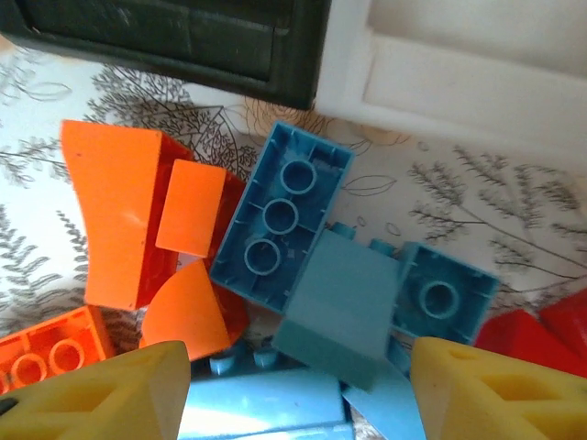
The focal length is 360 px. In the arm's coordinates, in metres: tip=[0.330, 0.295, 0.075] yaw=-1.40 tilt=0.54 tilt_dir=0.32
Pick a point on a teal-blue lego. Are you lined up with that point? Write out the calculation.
Teal-blue lego: at (333, 329)
Where the gripper would land: (303, 347)
Offset right in the image: about 0.008 m
Offset up in the image: about 0.005 m
Image right, in the arm's axes = (cos(yaw), sin(yaw)) = (cos(-1.40), sin(-1.40)) = (0.170, -0.985)
Image up, in the arm's axes = (-sin(yaw), cos(yaw)) = (0.985, 0.170)
Move = offset right * image right + offset up * image up = 0.008 * (0.170, -0.985) + 0.005 * (0.985, 0.170) = (0.006, -0.007) m
Target = tip + move = (0.330, 0.295) + (0.006, -0.007) = (0.336, 0.288) m
Length of the move = sqrt(0.006^2 + (-0.007)^2) = 0.009 m
Lined up (within 0.02 m)? 0.009 < 0.02, so yes
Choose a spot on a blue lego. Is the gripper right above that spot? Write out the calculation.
Blue lego: at (278, 222)
Where the gripper would land: (303, 347)
Offset right in the image: about -0.011 m
Offset up in the image: about 0.038 m
Image right, in the arm's axes = (cos(yaw), sin(yaw)) = (cos(-1.40), sin(-1.40)) = (0.170, -0.985)
Image up, in the arm's axes = (-sin(yaw), cos(yaw)) = (0.985, 0.170)
Move = offset right * image right + offset up * image up = -0.011 * (0.170, -0.985) + 0.038 * (0.985, 0.170) = (0.036, 0.017) m
Target = tip + move = (0.330, 0.295) + (0.036, 0.017) = (0.366, 0.312) m
Length of the move = sqrt(0.036^2 + 0.017^2) = 0.040 m
Lined up (within 0.02 m)? 0.040 >= 0.02, so no
